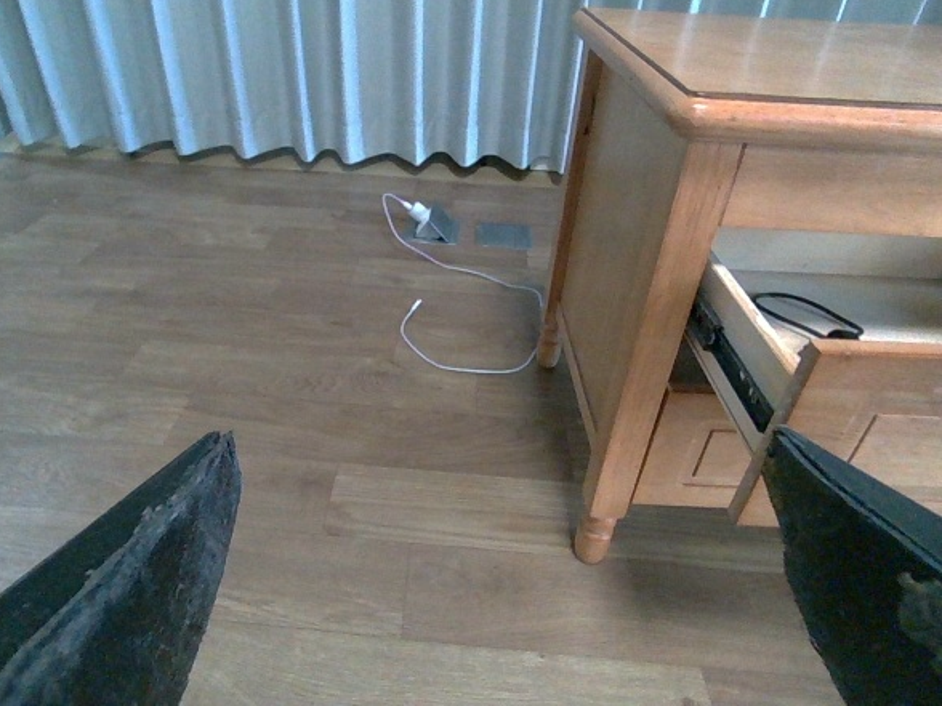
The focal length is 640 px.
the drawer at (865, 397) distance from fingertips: 34.2 cm
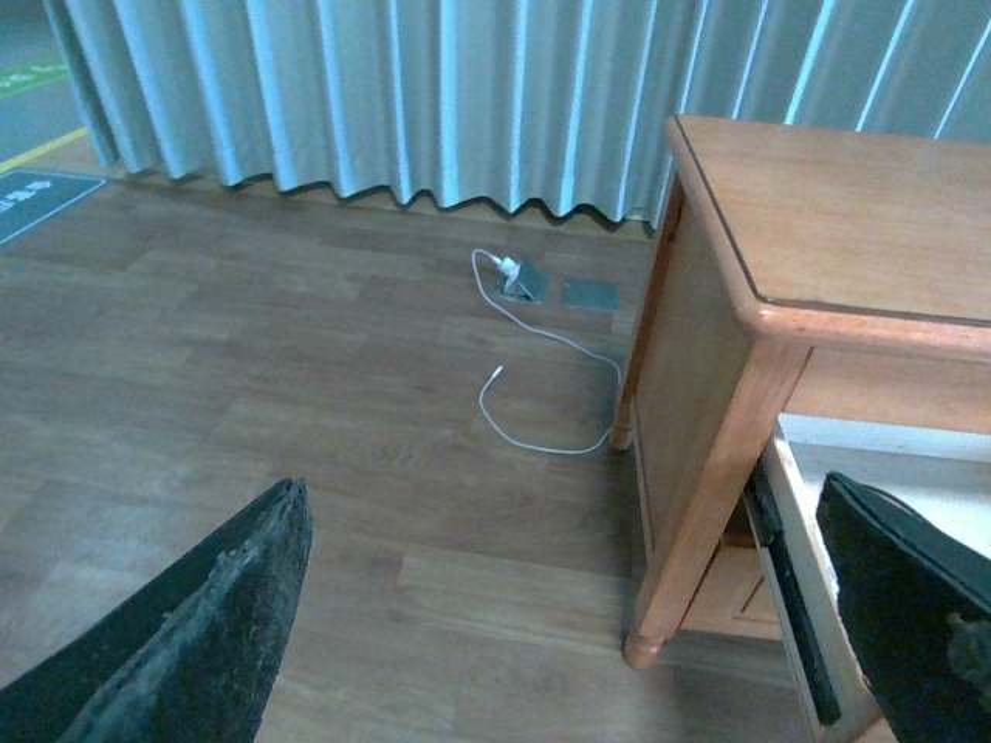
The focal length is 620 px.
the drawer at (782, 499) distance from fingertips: 39.7 cm
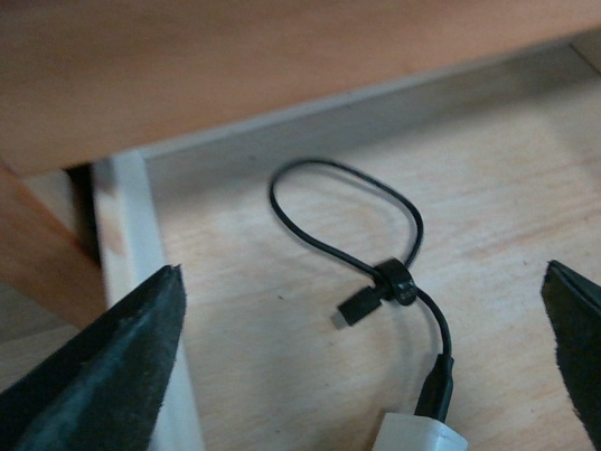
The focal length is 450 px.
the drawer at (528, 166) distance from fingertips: 24.0 cm
